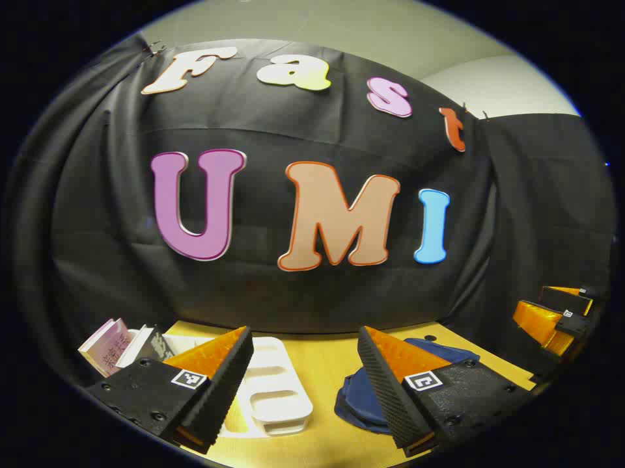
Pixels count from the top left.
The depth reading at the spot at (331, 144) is 48.2 centimetres.
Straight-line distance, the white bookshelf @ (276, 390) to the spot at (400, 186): 61.8 centimetres.
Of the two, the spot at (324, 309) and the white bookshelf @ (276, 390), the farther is the spot at (324, 309).
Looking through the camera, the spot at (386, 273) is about 60.3 centimetres away.
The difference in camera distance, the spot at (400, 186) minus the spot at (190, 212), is 8.9 centimetres.
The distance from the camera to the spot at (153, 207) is 44.3 centimetres.
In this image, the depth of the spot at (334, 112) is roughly 46.8 centimetres.
